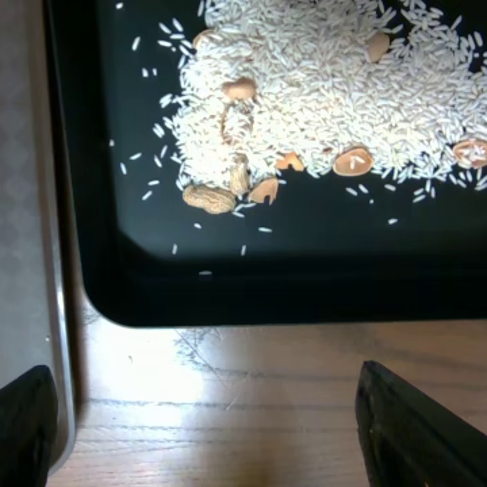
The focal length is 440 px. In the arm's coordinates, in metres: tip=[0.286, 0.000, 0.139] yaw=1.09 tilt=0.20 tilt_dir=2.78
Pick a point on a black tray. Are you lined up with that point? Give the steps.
Black tray: at (452, 264)
Where the gripper would land: (205, 242)
Offset right in the picture ~ 0.136 m
Offset up in the picture ~ -0.010 m
Picture right, in the arm's axes = (cos(yaw), sin(yaw)) = (cos(1.09), sin(1.09)) = (0.462, 0.887)
Picture up, in the arm's axes = (-sin(yaw), cos(yaw)) = (-0.887, 0.462)
Move = offset right * picture right + offset up * picture up = 0.136 * (0.462, 0.887) + (-0.010) * (-0.887, 0.462) = (0.072, 0.116) m
New position = tip + move = (0.286, 0.000) + (0.072, 0.116) = (0.358, 0.116) m
Length of the move = sqrt(0.072**2 + 0.116**2) = 0.137 m
Lined up (within 0.02 m)? 0.137 >= 0.02, so no
